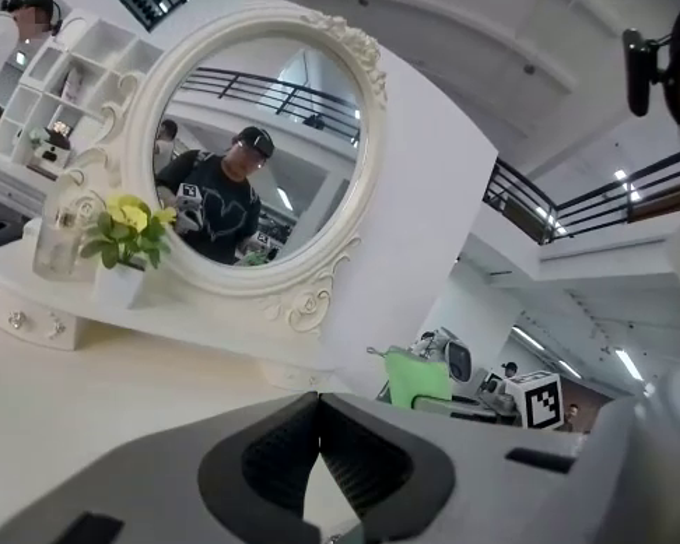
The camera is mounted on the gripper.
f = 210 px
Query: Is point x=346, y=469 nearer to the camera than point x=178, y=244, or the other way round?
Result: Point x=346, y=469, it seems.
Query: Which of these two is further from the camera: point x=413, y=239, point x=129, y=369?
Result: That would be point x=413, y=239.
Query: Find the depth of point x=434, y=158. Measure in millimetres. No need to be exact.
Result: Approximately 753 millimeters.
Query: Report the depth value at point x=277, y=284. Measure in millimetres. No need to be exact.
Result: Approximately 466 millimeters.
